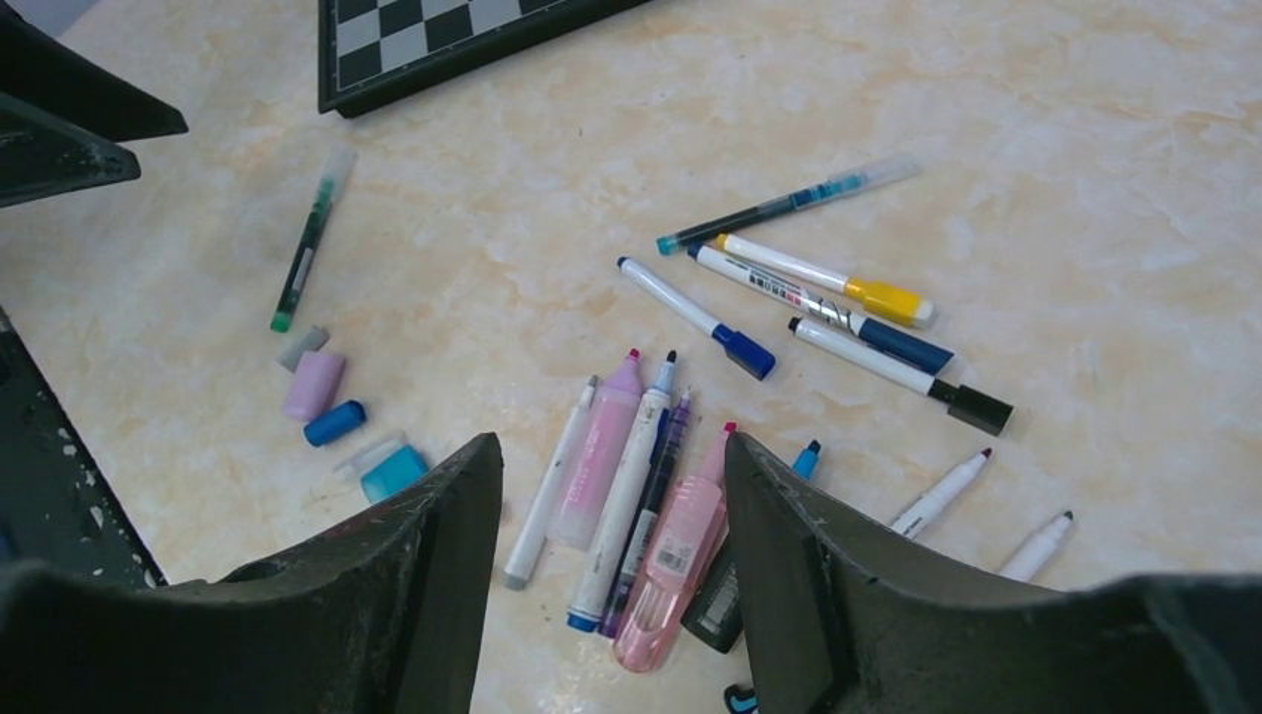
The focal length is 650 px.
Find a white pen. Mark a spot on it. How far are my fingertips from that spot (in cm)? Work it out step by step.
Where the fingertips would meet: at (614, 450), depth ≈ 14.9 cm
White pen: at (518, 565), depth ≈ 30.2 cm
Ahead = object depth - fingertip depth = 30.2 - 14.9 = 15.3 cm
Right of the fingertips ≈ -4.9 cm
Down from the fingertips ≈ 7.6 cm
Total distance = √(ahead² + right² + down²) = √(15.3² + (-4.9)² + 7.6²) = 17.8 cm
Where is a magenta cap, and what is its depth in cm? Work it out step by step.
Position in the image: (317, 375)
Edge pixels: (302, 420), (326, 351)
Apparent span = √((326 - 302)² + (420 - 351)²) = 73 px
True span ≈ 4.1 cm
Distance from the camera = focal length · true span / apparent span = 650 · 4.1 / 73 = 36.5 cm
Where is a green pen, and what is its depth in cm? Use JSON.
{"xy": [340, 162], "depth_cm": 45.8}
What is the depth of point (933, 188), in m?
0.335
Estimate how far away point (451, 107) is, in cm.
45.0
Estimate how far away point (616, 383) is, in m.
0.324
